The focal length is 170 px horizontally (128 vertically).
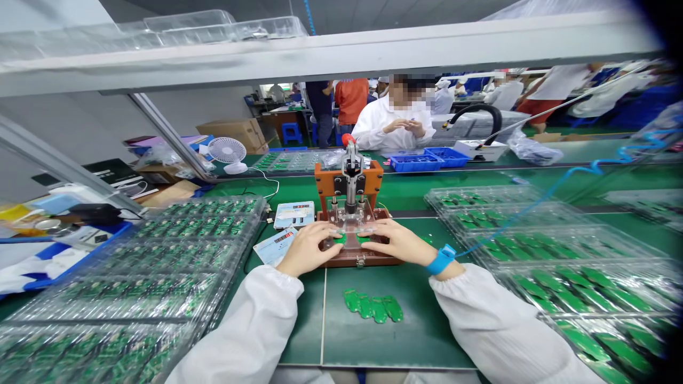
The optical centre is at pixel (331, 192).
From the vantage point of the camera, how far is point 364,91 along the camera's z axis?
2082mm

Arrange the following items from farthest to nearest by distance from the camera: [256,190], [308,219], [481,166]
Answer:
[481,166]
[256,190]
[308,219]

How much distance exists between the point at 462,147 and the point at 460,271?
87.6 centimetres

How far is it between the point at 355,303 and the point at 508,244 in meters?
0.384

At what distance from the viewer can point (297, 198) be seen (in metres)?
0.632

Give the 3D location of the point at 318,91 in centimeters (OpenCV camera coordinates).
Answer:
(-17.4, -177.7, 222.7)

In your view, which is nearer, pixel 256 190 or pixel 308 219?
pixel 308 219

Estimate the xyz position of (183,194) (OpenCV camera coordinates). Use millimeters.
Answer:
(-678, 14, 764)

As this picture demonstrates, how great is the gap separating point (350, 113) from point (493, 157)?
200.9cm

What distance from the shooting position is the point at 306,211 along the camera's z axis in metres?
0.523

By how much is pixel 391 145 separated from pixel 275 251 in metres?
1.028

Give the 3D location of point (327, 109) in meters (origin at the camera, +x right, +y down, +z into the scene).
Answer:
(-0.069, -1.594, 2.433)

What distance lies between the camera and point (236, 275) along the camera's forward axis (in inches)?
14.94

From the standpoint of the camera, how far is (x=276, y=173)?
834 mm

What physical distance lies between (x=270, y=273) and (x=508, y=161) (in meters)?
1.215

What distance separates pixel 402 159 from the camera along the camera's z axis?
0.842 metres

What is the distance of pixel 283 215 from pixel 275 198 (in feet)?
0.525

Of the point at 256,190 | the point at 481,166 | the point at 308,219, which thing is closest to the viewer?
the point at 308,219

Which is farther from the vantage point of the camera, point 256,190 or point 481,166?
point 481,166

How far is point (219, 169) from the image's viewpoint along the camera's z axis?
93.7cm

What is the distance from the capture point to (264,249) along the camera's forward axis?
0.417m

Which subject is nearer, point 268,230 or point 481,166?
point 268,230

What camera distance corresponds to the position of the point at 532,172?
31.75 inches
